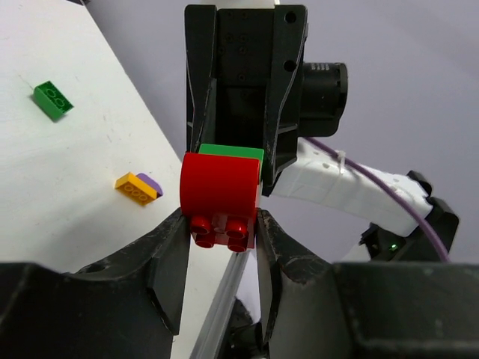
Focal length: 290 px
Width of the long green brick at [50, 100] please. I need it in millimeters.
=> 51 millimeters
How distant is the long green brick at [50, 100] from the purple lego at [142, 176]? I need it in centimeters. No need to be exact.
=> 17 centimeters
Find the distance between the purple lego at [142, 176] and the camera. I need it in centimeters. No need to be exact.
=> 51 centimeters
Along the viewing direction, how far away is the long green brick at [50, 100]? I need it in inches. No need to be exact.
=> 16 inches
